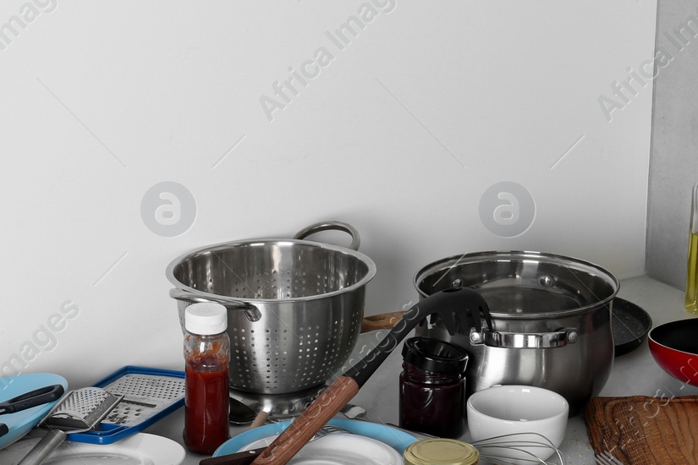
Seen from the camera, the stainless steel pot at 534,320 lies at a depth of 73.0in.
